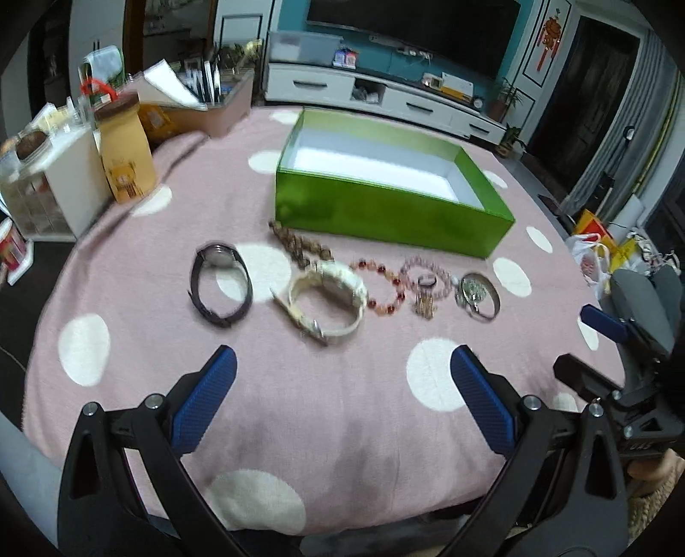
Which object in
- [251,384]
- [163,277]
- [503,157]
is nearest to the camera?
[251,384]

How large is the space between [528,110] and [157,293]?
10.366 feet

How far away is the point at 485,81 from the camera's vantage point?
1664 millimetres

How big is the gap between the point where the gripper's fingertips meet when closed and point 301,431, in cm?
8.8

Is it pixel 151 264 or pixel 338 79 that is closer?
pixel 151 264

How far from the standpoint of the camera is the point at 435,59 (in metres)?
1.55

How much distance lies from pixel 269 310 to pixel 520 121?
3045mm

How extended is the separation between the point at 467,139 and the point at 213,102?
2.23 metres

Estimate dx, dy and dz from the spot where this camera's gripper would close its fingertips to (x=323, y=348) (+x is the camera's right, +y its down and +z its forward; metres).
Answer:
(-0.015, 0.026, 0.074)

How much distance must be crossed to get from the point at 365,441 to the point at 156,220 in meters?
0.31

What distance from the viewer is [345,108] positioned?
1.68 meters

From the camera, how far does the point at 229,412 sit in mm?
155

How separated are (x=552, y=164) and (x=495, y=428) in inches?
132.67

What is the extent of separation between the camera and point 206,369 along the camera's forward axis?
8.4 cm

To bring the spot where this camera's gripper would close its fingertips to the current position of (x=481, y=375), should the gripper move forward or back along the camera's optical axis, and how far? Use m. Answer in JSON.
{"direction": "back", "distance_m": 0.048}

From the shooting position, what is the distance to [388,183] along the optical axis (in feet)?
1.24

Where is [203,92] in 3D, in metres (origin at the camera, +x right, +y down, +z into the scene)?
(-0.252, -0.323, 0.344)

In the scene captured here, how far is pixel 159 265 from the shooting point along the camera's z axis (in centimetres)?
21.5

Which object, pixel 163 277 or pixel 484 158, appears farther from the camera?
pixel 484 158

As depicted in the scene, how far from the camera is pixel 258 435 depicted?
0.15 metres

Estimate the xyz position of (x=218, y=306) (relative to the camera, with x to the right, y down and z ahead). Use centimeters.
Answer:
(-10.5, 3.0, 20.5)

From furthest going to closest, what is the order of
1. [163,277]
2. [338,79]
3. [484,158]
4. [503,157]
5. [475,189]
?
[503,157]
[338,79]
[484,158]
[475,189]
[163,277]

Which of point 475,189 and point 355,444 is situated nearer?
point 355,444

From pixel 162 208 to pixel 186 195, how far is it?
0.120 ft

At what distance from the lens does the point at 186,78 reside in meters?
0.33

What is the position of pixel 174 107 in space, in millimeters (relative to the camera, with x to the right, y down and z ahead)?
(-266, -260, 293)

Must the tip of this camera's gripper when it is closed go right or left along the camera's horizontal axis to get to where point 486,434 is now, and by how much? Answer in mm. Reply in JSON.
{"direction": "right", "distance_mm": 50}
